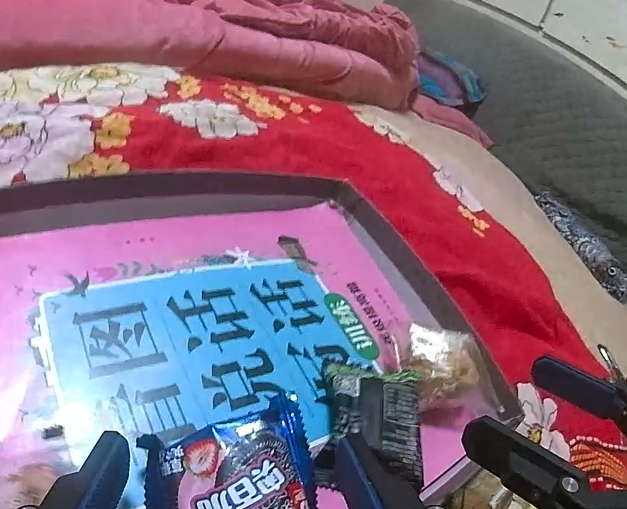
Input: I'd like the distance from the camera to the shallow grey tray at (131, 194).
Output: 0.220 m or so.
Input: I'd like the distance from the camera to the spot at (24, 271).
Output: 0.160 m or so.
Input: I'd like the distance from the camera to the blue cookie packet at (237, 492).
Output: 0.110 m or so.
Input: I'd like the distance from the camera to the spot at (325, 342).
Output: 0.216 m or so.
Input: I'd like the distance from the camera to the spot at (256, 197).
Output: 0.280 m or so.
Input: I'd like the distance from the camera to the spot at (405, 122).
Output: 0.949 m or so.
